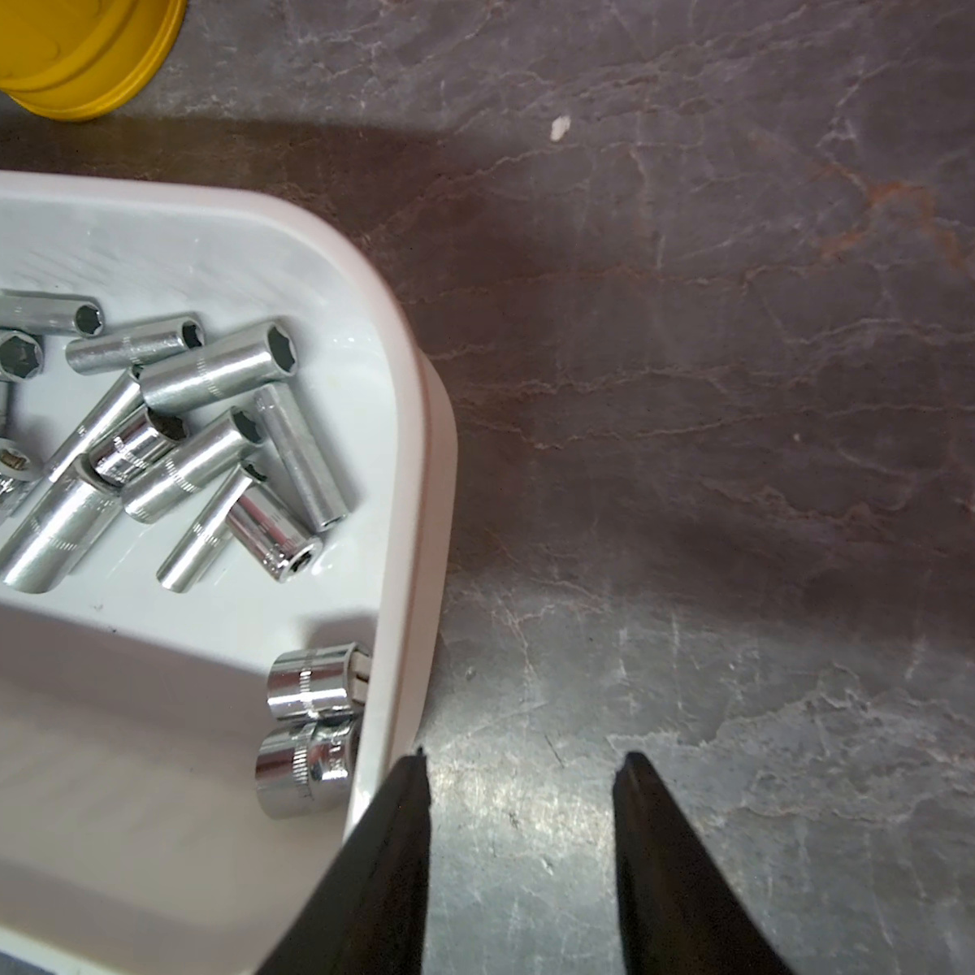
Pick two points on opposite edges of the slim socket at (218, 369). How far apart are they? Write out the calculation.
True size ≈ 5.2 cm
Endpoints: (144, 396), (291, 343)
Size in pixels = sqrt((291 - 144)^2 + (396 - 343)^2) = 156 px
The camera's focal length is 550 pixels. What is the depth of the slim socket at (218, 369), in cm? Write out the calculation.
Distance = focal length * true size / size in pixels = 550 * 5.2 / 156 = 18.3 cm
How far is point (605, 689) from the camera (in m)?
0.164
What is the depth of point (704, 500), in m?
0.159
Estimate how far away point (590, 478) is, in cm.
16.5
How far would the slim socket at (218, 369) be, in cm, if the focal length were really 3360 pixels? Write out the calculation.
Distance = focal length * true size / size in pixels = 3360 * 5.2 / 156 = 112.0 cm
